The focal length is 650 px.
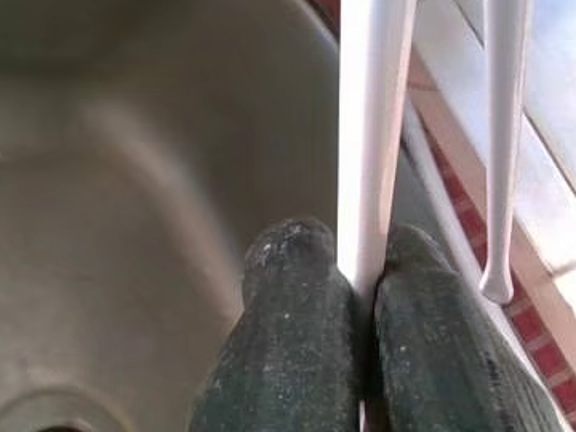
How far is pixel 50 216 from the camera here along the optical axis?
1.070 ft

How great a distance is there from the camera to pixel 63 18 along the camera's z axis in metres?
0.291

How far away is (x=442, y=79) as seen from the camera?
15.57 inches

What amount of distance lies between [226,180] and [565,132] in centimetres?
19.8

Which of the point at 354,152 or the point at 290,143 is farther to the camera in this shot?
the point at 290,143

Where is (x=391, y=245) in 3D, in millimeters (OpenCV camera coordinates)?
(13, 4, 84)

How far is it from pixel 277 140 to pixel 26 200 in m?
0.134

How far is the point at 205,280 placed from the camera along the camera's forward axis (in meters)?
0.371

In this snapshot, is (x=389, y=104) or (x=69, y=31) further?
(x=69, y=31)

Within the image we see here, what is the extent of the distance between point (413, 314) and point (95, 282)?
0.927 ft

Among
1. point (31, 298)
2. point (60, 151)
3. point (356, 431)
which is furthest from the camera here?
point (60, 151)

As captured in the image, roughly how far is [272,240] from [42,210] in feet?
0.879

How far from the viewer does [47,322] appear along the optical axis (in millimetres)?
299

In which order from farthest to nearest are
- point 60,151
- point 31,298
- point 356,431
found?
point 60,151
point 31,298
point 356,431

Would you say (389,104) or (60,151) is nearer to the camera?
(389,104)

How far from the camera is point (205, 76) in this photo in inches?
13.57

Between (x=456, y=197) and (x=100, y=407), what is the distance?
202mm

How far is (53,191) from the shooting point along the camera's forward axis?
334mm

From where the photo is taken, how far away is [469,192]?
13.50 inches

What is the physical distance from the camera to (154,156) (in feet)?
1.209

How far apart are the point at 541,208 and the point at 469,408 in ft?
1.145

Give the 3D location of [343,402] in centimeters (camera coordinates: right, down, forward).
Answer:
(0.5, 1.8, 6.1)

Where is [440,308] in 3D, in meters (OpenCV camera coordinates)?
(0.017, 0.010, 0.069)
